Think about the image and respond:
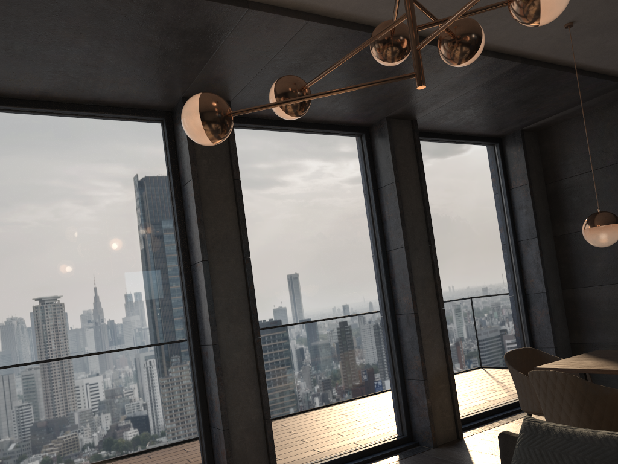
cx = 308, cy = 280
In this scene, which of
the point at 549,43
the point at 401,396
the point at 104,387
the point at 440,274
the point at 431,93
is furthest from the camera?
the point at 440,274

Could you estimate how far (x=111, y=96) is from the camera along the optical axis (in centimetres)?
371

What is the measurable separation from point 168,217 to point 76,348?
1.15 meters

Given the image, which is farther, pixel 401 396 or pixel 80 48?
pixel 401 396

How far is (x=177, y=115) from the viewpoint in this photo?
3.98 metres

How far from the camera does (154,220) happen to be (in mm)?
3957

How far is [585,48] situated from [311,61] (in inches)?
85.8

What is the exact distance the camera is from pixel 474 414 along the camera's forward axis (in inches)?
213

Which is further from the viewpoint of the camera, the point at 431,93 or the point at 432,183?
the point at 432,183

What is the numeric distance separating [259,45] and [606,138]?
12.9ft

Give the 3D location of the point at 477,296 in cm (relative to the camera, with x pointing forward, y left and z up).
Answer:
(564, -179, -16)

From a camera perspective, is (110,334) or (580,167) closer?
(110,334)

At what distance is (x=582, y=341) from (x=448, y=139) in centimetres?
263

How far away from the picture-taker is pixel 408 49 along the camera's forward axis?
236cm

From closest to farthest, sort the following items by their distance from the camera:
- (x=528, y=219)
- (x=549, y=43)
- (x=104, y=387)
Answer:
(x=104, y=387), (x=549, y=43), (x=528, y=219)

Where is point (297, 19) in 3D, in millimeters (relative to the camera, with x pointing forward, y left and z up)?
(3036, 64, 1490)

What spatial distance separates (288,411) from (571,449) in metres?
2.65

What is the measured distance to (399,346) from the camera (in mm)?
4963

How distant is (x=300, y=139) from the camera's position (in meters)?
4.71

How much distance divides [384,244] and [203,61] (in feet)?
7.79

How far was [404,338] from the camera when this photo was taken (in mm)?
4907

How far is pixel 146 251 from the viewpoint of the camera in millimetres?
3904

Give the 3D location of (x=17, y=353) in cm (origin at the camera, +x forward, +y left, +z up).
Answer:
(341, 186, -46)
